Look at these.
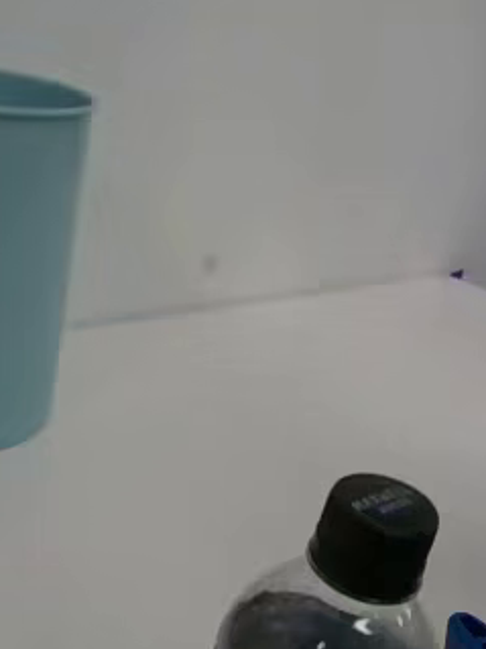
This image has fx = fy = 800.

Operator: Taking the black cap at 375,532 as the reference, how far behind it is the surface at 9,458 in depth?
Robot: The surface at 9,458 is 310 mm farther back.
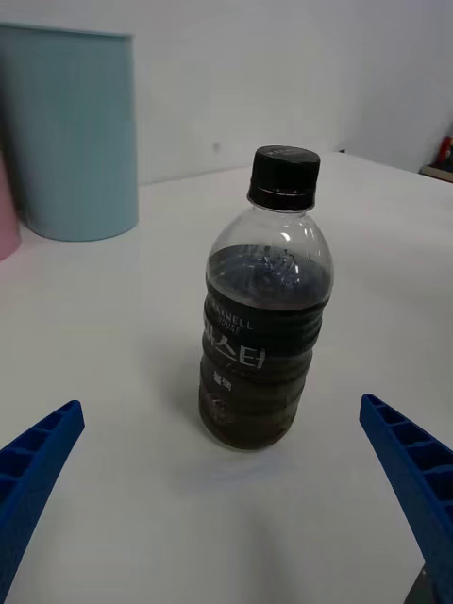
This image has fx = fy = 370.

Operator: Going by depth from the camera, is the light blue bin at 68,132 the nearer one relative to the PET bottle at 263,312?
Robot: No
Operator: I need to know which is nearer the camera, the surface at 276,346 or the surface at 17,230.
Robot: The surface at 276,346 is the nearer one.
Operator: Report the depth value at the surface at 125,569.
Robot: I'd estimate 186 mm.
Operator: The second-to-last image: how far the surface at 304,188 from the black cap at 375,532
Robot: I'd say 671 mm.
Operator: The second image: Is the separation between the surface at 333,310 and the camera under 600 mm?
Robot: Yes
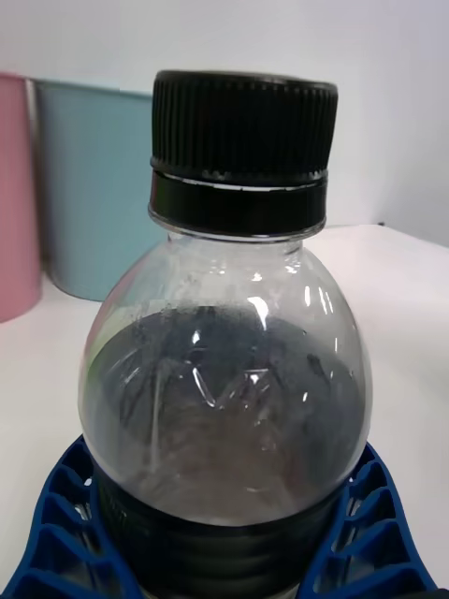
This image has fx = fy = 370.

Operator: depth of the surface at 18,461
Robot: The camera is 230 mm from the surface at 18,461.
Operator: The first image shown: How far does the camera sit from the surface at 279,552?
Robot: Depth: 477 mm.
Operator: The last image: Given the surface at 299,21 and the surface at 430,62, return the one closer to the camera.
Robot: The surface at 299,21 sits closer.
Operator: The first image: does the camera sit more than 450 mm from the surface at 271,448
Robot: Yes
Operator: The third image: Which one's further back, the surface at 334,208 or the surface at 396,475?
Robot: the surface at 334,208
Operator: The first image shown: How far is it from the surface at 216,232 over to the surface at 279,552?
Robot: Around 390 mm.
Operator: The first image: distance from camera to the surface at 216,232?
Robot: 792 mm from the camera.
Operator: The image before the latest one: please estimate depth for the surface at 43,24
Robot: Looks like 459 mm.
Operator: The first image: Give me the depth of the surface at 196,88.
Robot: Approximately 709 mm.
